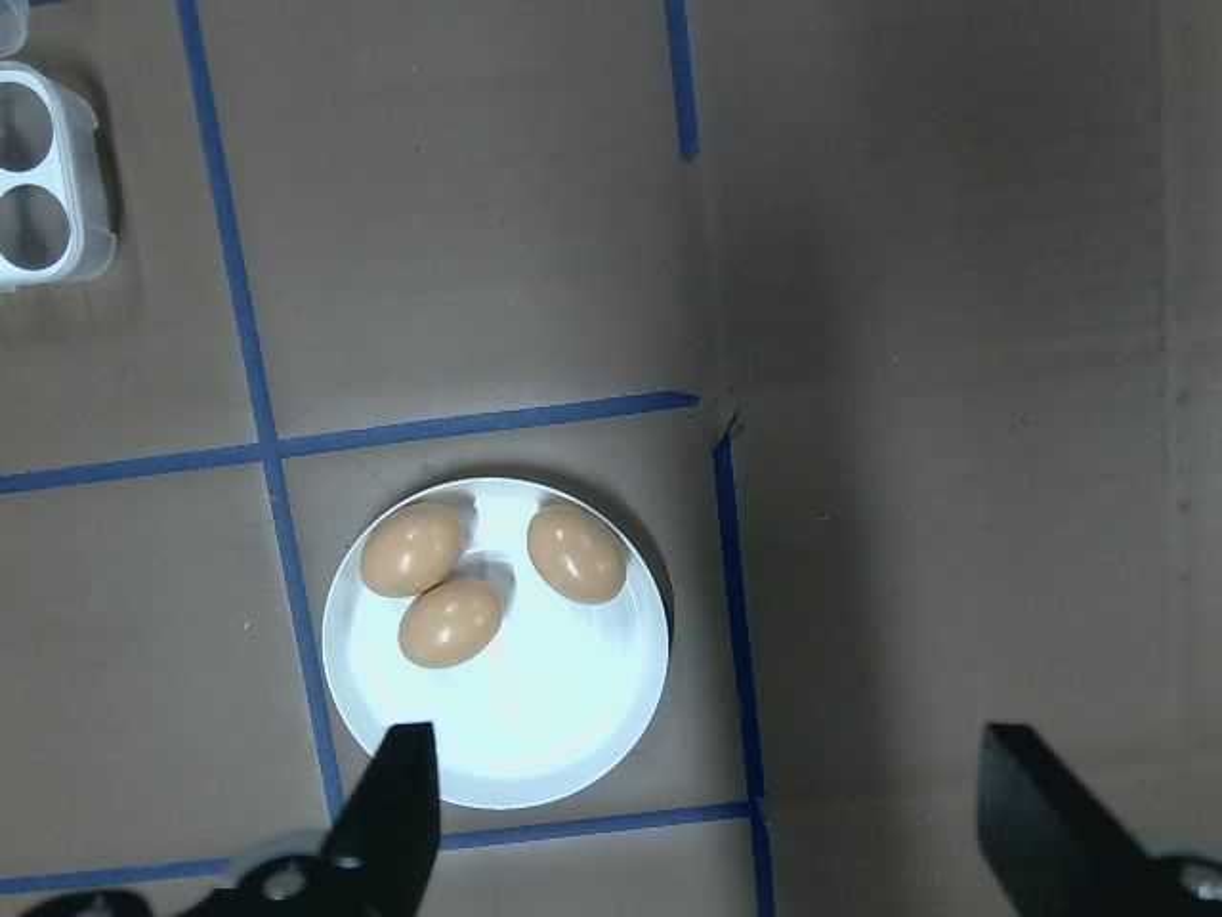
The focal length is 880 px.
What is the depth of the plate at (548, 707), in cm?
47.3
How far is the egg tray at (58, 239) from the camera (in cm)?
41.3
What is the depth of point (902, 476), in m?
0.467
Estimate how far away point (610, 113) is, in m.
0.439
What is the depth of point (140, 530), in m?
0.478
